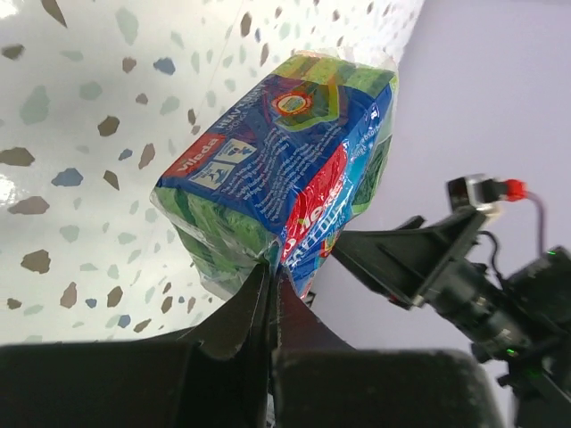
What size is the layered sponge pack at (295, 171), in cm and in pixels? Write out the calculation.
Physical size ≈ 13.5 cm
Edges: (198, 269), (394, 73)
Apparent size = √((394 − 198)² + (269 − 73)²) = 277 px
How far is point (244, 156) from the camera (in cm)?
14.2
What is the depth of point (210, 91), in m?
0.29
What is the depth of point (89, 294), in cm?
26.1
